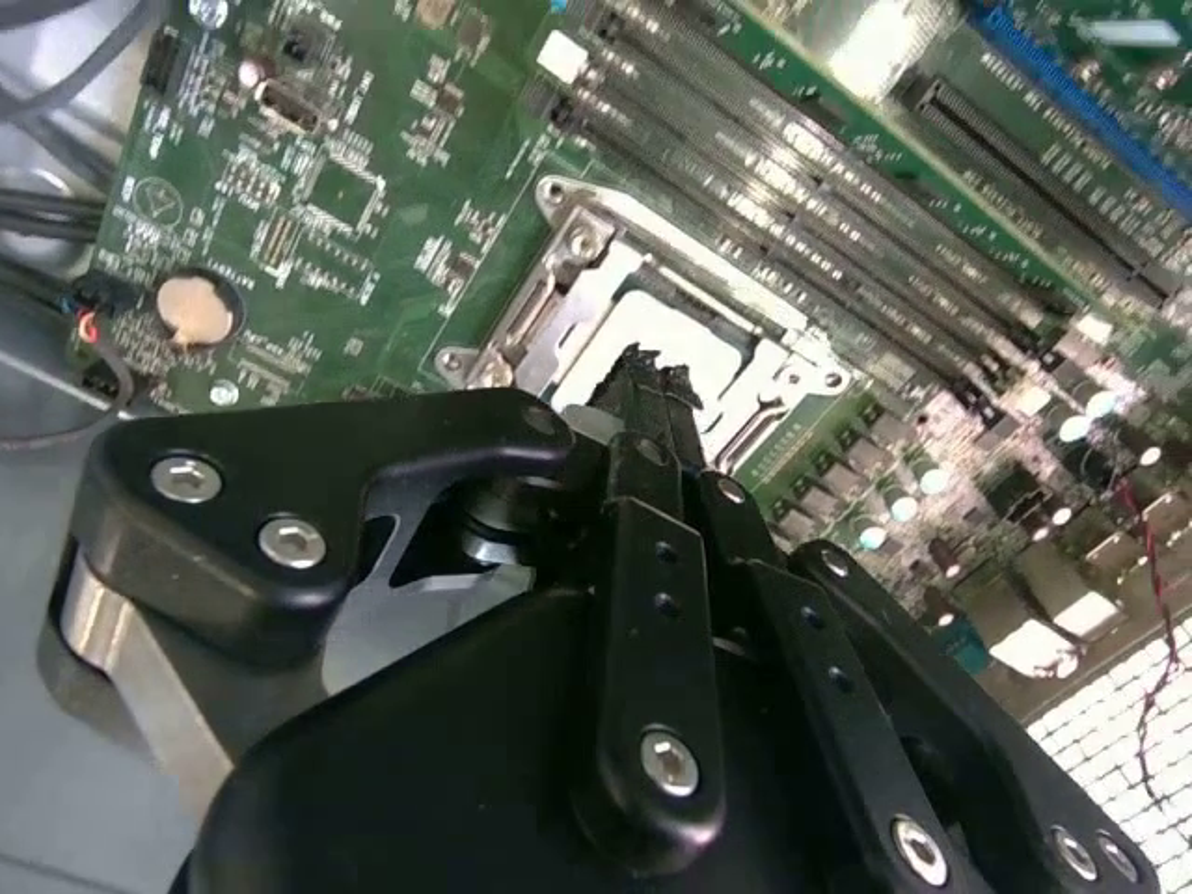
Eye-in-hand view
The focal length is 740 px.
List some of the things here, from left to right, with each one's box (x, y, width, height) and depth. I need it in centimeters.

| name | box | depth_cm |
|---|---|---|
| black cable | [0, 328, 136, 125] | 19.1 |
| black cable | [0, 209, 99, 33] | 20.3 |
| black cable | [0, 188, 104, 30] | 19.9 |
| red wire | [78, 311, 21, 34] | 18.5 |
| green motherboard | [93, 0, 1099, 581] | 16.2 |
| red wire | [1118, 479, 65, 324] | 20.7 |

